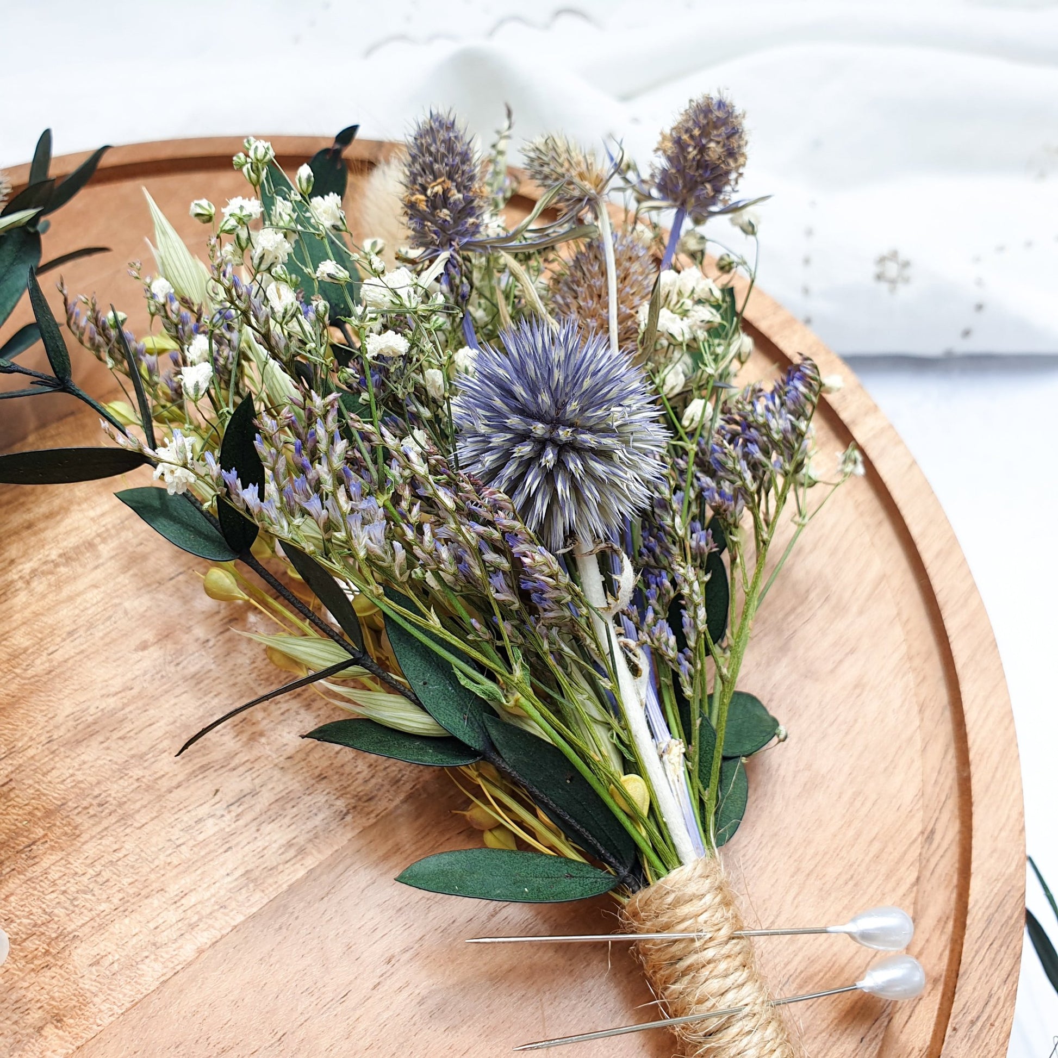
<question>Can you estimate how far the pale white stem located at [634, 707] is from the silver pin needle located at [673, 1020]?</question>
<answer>Approx. 4.3 centimetres</answer>
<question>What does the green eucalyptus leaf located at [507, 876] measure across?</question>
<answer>Approx. 0.7 centimetres</answer>
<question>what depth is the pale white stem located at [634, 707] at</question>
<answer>Approx. 20.6 centimetres</answer>
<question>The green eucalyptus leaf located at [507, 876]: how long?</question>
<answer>Approx. 3.0 centimetres</answer>
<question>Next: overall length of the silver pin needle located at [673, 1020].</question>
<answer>Approx. 4.8 centimetres</answer>
